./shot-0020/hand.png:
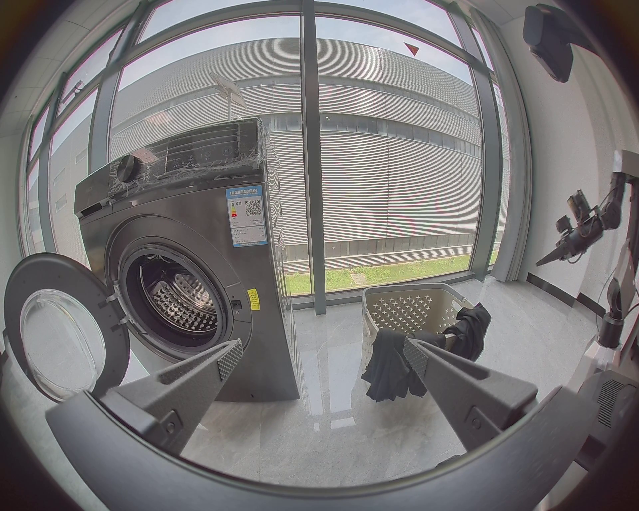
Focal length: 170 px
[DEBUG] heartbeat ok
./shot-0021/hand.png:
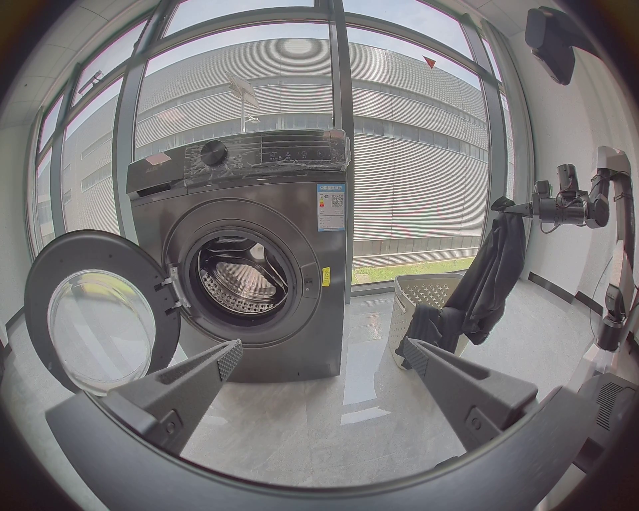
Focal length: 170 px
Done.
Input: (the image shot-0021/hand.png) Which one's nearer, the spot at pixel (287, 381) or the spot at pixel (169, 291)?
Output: spot at pixel (169, 291)
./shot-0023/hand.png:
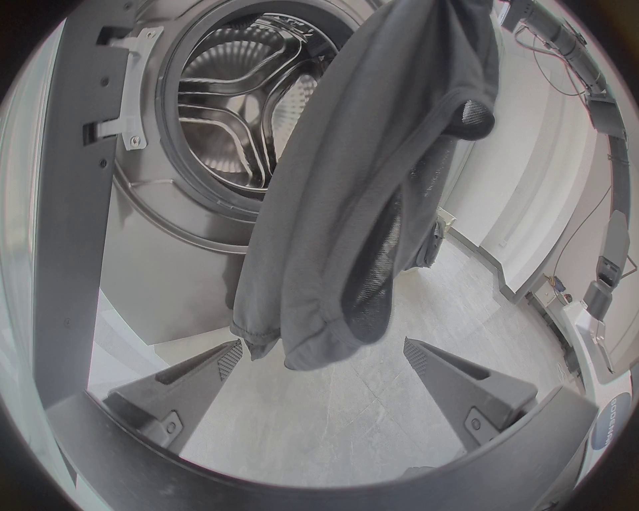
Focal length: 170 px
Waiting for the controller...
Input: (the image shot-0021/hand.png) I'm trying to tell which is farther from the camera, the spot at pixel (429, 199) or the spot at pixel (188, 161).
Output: spot at pixel (429, 199)
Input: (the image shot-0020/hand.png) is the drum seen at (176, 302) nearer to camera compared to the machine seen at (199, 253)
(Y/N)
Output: N.
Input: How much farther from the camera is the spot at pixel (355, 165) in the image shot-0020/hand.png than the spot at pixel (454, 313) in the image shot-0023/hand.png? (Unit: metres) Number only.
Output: 0.211
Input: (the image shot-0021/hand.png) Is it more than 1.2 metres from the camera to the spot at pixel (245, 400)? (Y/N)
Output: N.
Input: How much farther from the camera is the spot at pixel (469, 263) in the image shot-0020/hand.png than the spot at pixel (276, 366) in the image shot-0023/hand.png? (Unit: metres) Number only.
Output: 0.952
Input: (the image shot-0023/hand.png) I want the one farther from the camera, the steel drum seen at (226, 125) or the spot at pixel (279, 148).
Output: spot at pixel (279, 148)
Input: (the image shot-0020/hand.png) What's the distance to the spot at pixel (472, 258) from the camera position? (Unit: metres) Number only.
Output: 1.275
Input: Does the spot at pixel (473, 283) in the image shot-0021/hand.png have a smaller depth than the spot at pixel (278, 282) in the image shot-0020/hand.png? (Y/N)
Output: N.
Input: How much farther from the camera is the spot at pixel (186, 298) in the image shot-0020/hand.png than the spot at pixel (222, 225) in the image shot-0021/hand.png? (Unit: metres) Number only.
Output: 0.152
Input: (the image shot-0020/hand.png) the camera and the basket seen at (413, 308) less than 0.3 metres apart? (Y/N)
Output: N.
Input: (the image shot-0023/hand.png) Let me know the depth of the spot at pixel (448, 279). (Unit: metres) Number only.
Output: 0.952
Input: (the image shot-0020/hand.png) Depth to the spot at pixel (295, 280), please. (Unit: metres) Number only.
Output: 1.053
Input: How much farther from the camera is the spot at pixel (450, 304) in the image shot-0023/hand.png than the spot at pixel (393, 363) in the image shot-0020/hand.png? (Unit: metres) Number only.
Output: 0.378
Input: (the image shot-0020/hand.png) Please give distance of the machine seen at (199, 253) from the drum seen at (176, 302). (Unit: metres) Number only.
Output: 0.364
